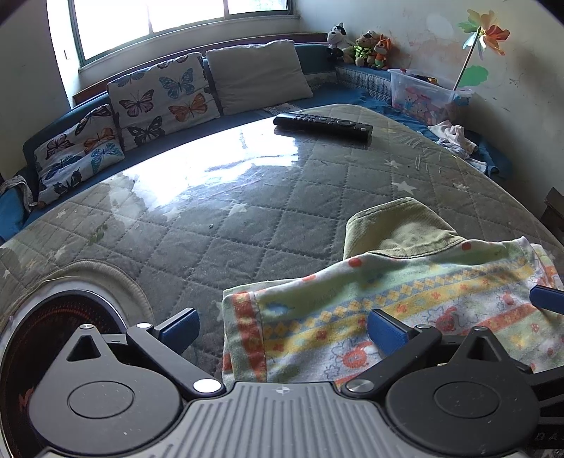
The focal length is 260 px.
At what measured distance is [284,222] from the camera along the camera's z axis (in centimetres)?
25.3

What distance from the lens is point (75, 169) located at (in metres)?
1.04

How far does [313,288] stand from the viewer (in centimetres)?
17.5

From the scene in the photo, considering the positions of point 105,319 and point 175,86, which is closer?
point 105,319

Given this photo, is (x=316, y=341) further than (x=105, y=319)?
No

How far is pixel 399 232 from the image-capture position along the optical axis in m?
0.22

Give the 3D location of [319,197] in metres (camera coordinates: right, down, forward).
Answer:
(0.037, -0.054, 0.276)

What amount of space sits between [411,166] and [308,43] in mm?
1977

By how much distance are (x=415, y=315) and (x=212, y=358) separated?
141mm

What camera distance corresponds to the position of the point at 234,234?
0.25 meters

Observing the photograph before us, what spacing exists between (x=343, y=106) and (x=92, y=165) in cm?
131.7

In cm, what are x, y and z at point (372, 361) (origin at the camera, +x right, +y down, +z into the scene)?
(5.2, 6.8, 13.9)

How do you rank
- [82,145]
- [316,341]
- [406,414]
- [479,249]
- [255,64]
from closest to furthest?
[406,414] → [316,341] → [479,249] → [82,145] → [255,64]

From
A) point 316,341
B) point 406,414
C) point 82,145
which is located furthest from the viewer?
point 82,145

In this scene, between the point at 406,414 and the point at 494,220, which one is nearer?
the point at 406,414

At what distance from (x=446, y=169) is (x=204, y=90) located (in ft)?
4.88

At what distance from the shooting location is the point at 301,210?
264 mm

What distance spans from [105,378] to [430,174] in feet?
1.23

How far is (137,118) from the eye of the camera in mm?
1214

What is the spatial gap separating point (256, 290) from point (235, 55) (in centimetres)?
166.1

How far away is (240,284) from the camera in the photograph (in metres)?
0.21

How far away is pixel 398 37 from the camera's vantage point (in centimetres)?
117.6

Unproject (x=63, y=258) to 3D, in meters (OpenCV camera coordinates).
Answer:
(-0.281, 0.015, 0.244)
